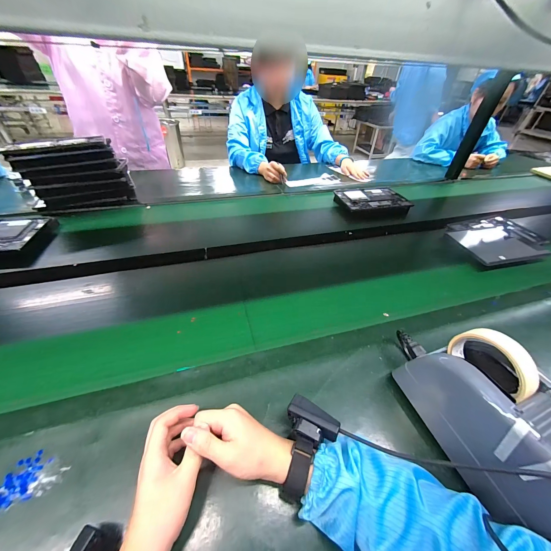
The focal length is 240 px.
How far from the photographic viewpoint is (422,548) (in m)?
0.23

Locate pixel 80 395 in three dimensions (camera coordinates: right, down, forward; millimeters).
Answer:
(-300, 184, 371)

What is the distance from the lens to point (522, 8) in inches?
8.37

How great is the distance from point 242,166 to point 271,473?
3.765 feet

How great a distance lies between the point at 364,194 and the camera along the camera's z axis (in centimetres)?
93.4

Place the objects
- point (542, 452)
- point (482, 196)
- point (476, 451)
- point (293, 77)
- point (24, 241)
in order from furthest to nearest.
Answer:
point (482, 196) → point (293, 77) → point (24, 241) → point (476, 451) → point (542, 452)

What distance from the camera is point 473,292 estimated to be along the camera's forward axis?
61.0 cm

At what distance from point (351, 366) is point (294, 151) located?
127.8 cm

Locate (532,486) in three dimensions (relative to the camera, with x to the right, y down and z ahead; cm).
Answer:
(26.8, 22.0, 25.2)

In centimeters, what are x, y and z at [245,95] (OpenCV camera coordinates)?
(-14.9, -87.7, 118.2)

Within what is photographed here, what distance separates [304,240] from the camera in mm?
718

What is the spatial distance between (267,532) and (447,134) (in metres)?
1.85

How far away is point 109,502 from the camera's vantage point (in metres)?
0.29

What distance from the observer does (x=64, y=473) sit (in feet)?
1.01

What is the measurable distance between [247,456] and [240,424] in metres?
0.03

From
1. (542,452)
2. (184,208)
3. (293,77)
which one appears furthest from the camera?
(293,77)

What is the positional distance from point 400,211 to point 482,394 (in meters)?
0.75

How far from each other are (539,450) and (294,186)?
0.99 meters

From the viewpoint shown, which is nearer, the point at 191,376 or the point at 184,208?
the point at 191,376

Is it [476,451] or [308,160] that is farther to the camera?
[308,160]

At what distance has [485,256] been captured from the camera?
0.80m

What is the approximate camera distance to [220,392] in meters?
0.39

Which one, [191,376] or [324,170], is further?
[324,170]
